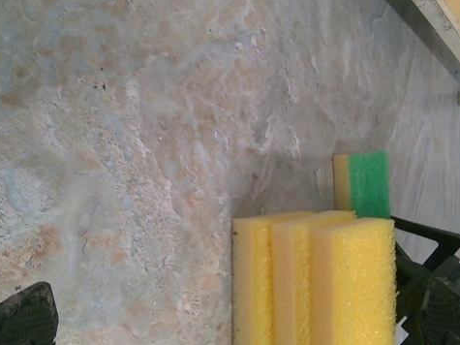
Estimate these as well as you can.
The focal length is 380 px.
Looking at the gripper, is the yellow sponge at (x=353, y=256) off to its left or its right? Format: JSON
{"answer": "right"}
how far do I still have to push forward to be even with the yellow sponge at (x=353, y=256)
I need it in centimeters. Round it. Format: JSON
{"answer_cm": 9}
